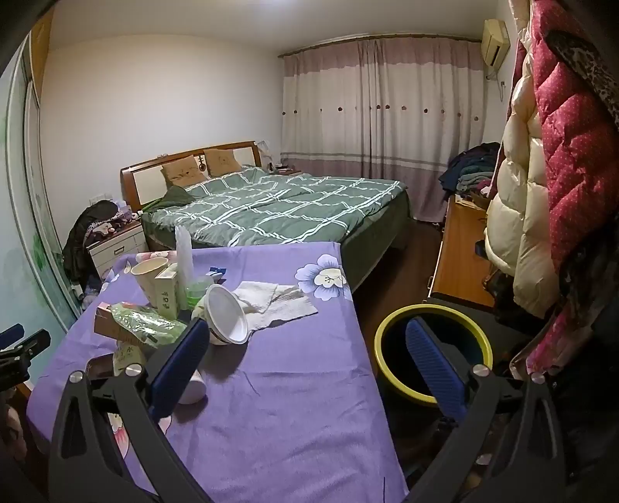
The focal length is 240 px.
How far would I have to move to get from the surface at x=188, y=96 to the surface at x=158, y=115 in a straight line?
0.46 meters

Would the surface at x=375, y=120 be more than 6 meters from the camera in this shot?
No

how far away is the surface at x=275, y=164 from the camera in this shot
3.58 meters

